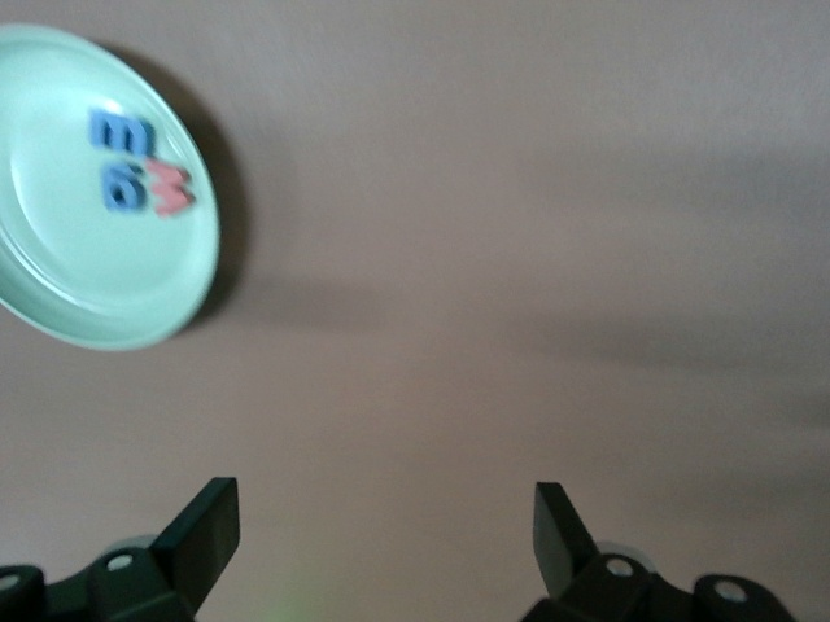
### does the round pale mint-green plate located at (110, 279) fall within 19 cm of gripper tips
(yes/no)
No

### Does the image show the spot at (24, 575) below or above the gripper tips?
Below

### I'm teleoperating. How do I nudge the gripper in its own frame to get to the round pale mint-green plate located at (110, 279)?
21.1 cm left, 7.2 cm up and 20.0 cm forward

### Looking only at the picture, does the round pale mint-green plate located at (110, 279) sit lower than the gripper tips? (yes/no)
No

